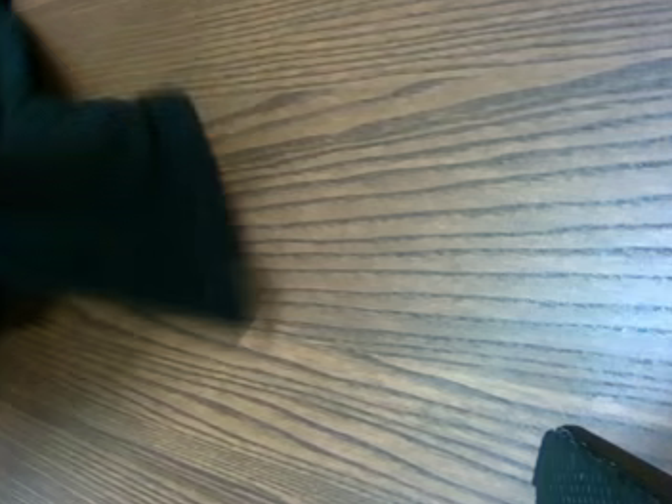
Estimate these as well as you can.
Camera-wise, the spot at <65, 314> or the spot at <575, 346>, which is closer? the spot at <575, 346>
Depth of the spot at <268, 239> from the viewer? Roughly is fine. 303mm
How much distance separates the camera from the spot at <203, 35>? Roughly is fine. 345mm
Of the spot at <207, 58> and the spot at <476, 415>, which is a longer way from the camera? the spot at <207, 58>
